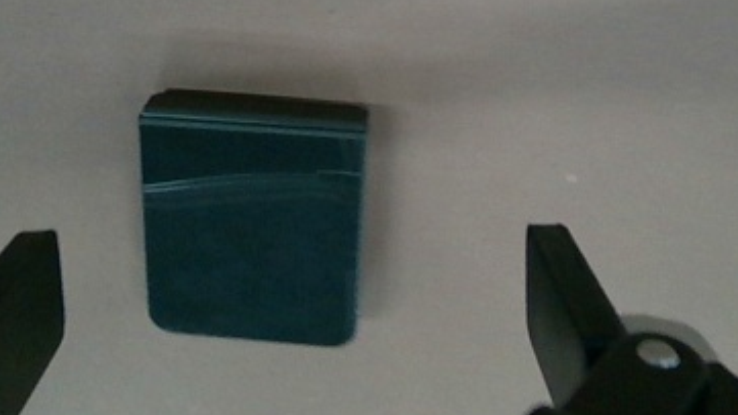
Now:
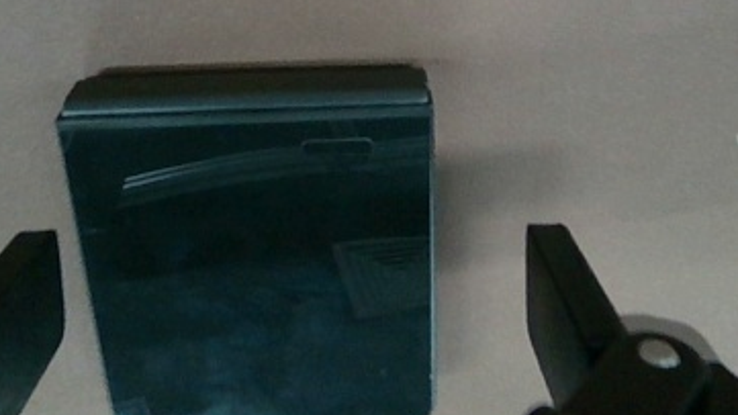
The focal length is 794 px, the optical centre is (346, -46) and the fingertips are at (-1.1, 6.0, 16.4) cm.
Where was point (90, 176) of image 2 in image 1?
[155, 155]
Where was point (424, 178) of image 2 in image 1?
[357, 179]
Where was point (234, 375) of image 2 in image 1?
[229, 295]
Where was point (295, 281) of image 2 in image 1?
[271, 235]
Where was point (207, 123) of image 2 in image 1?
[229, 130]
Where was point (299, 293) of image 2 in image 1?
[273, 243]
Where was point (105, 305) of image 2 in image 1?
[152, 240]
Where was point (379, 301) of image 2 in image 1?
[321, 255]
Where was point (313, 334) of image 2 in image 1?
[280, 272]
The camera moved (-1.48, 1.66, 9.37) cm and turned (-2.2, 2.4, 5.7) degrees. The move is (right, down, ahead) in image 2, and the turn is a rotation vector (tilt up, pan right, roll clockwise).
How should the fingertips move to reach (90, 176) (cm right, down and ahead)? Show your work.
Same point in image 1: (155, 155)
Lens distortion: small
Without the rotation = (155, 155) rotated by (2.2, -2.4, -5.7) degrees = (141, 144)
Disparity in x = 141 − 90 = 51 px
Pixels from centre = 141 − 346 = -205 px
Depth = (focal length × move right − pixels from centre × move ahead) / disparity = (794 × (-1.48) − (-205) × 9.37) / 51 = (-1175.12 − (-1920.85)) / 51 = 745.73 / 51 = 14.6 cm
Right of the camera = (x − centre x) × depth / focal length = (90 − 346) × 14.6 / 794 = -4.7 cm
Down from the camera = (y − centre y) × depth / focal length = (176 − (-46)) × 14.6 / 794 = 4.1 cm
From the fingertips = (right, down, depth) − fingertips = (-4.7, 4.1, 14.6) − (-1.1, 6.0, 16.4) = (-3.6, -1.9, -1.8) cm
Is that point where the fingertips would close? no
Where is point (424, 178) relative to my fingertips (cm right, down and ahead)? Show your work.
Same point in image 1: (357, 179)
Lens distortion: small
Without the rotation = (357, 179) rotated by (2.2, -2.4, -5.7) degrees = (344, 146)
Disparity in x = 344 − 424 = -80 px
Pixels from centre = 344 − 346 = -2 px
Depth = (focal length × move right − pixels from centre × move ahead) / disparity = (794 × (-1.48) − (-2) × 9.37) / (-80) = (-1175.12 − (-18.74)) / (-80) = -1156.38 / (-80) = 14.5 cm
Right of the camera = (x − centre x) × depth / focal length = (424 − 346) × 14.5 / 794 = 1.4 cm
Down from the camera = (y − centre y) × depth / focal length = (178 − (-46)) × 14.5 / 794 = 4.1 cm
From the fingertips = (right, down, depth) − fingertips = (1.4, 4.1, 14.5) − (-1.1, 6.0, 16.4) = (2.5, -1.9, -1.9) cm
Is that point where the fingertips would close? no
